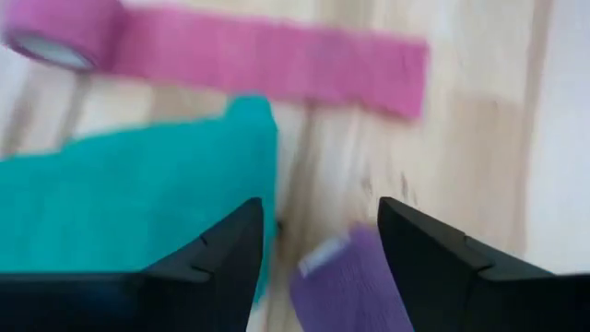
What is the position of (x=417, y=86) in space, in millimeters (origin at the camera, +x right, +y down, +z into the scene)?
(74, -48, 178)

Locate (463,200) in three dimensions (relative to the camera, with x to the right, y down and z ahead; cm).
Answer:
(9.7, 2.0, 16.9)

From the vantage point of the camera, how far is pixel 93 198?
17.4 centimetres

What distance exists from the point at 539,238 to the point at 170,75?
0.24 m

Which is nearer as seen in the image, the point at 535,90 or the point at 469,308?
the point at 469,308

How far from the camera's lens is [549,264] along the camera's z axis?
162 millimetres

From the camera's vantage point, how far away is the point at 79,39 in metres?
0.16

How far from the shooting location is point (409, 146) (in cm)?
17.5

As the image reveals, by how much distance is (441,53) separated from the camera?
18.1cm

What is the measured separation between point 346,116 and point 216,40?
0.317 feet

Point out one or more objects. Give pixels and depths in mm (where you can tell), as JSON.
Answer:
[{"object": "purple bandage", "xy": [355, 280]}, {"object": "teal strip", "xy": [129, 198], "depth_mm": 170}]

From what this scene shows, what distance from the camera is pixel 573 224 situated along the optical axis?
16.4 cm

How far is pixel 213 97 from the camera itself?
0.612ft

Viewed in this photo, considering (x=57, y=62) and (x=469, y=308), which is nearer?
(x=469, y=308)

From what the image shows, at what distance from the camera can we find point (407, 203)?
170 mm

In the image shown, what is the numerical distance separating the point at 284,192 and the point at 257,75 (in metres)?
0.07

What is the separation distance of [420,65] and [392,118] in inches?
1.47

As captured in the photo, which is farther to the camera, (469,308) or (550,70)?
(550,70)
